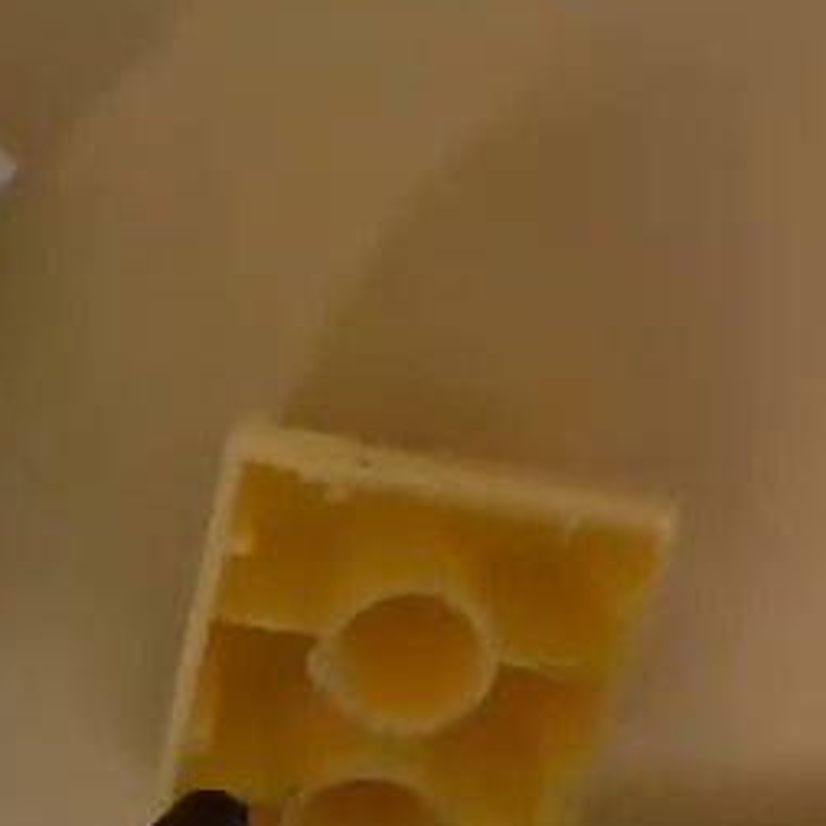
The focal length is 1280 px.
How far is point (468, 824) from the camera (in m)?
0.098
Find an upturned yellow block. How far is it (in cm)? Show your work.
Pixel: (432, 759)
Endpoints: (178, 688), (586, 778)
Size in the image = √((586 − 178)² + (778 − 688)²) = 418 px
Actual size ≈ 3.2 cm
Distance from the camera = focal length × actual size / size in the image = 1280 × 3.2 / 418 = 9.8 cm
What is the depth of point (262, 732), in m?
0.098
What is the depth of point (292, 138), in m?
0.100
